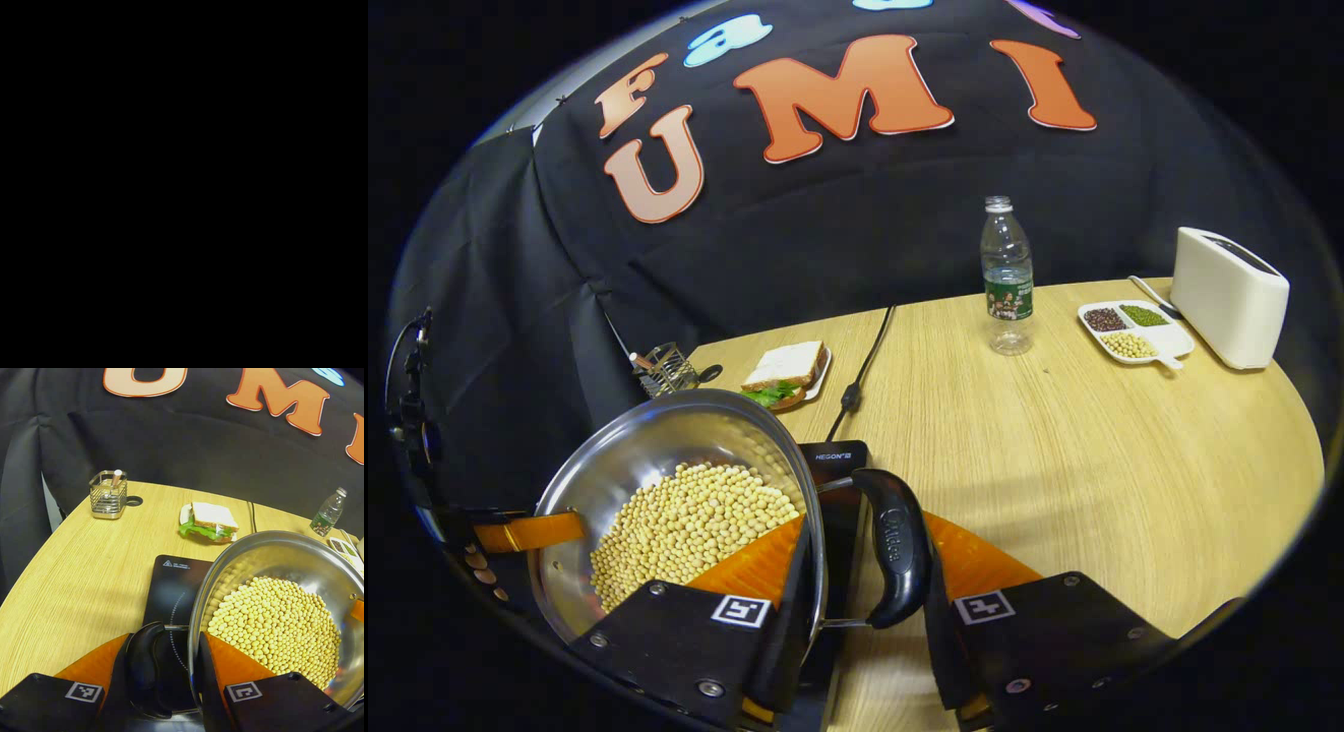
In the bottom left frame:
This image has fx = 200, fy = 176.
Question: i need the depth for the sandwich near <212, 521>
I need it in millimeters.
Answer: ~448 mm

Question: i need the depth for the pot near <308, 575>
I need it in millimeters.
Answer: ~236 mm

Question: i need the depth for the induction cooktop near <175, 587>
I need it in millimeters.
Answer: ~274 mm

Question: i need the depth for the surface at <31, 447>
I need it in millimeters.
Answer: ~416 mm

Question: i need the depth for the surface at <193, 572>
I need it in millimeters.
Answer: ~305 mm

